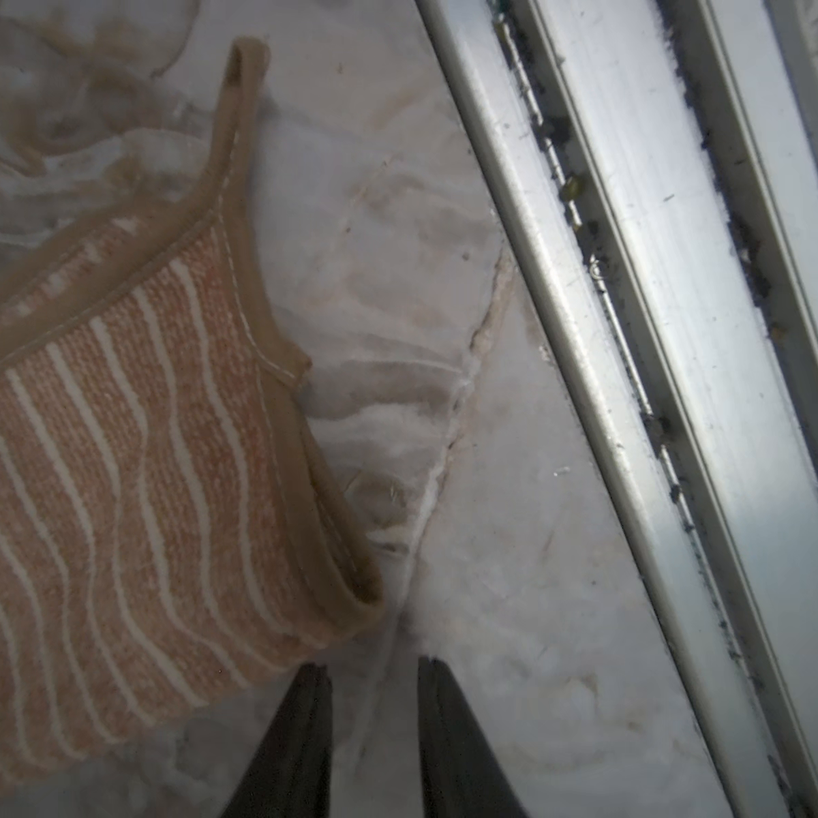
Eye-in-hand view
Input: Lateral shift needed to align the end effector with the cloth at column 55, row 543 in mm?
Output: 91 millimetres left.
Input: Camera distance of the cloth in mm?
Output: 128 millimetres.
